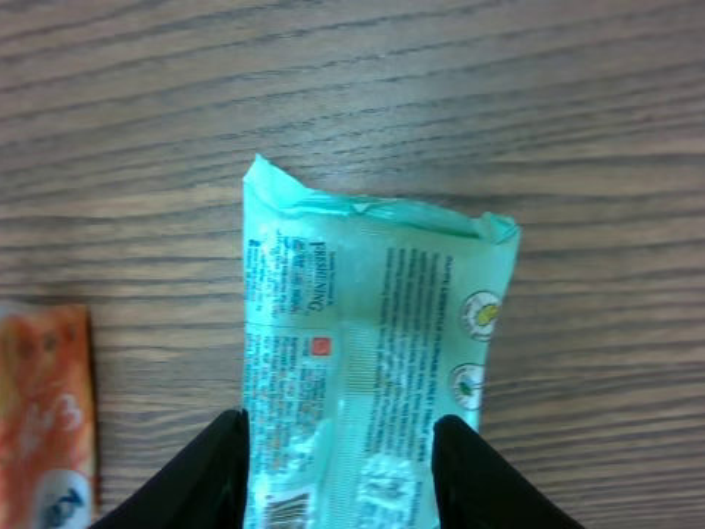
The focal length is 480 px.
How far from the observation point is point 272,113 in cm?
14.8

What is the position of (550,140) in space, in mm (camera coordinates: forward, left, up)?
(148, -61, 38)

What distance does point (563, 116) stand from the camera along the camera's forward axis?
0.147m

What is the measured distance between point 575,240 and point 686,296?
0.040 metres

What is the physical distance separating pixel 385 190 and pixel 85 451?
0.422 ft

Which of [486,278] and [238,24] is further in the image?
[238,24]

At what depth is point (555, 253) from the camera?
15.1 centimetres

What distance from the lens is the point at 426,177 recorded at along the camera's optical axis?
0.490 feet

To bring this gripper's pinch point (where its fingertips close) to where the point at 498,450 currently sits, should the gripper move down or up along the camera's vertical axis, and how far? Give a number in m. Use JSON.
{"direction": "down", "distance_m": 0.027}

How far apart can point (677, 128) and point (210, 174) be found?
146 millimetres

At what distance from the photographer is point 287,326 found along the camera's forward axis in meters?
0.128

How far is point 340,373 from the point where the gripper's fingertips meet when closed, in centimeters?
3.3

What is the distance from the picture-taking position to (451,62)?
0.146 m

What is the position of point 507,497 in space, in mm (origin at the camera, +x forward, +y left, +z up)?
(62, -20, -30)

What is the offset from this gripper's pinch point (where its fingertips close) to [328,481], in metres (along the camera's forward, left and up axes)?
(0.039, 0.005, -0.027)

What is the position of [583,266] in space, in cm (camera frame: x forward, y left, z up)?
(15.1, -7.3, -0.1)

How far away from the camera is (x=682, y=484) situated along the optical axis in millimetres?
157

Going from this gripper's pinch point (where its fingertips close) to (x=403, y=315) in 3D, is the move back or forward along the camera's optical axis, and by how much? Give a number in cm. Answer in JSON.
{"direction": "forward", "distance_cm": 2.7}

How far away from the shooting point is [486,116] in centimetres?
14.7

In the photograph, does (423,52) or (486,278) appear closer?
(486,278)

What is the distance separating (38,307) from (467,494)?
0.489ft

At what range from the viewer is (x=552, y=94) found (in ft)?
0.480

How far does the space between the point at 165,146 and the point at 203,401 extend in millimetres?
84

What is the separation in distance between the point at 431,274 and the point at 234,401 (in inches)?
3.23
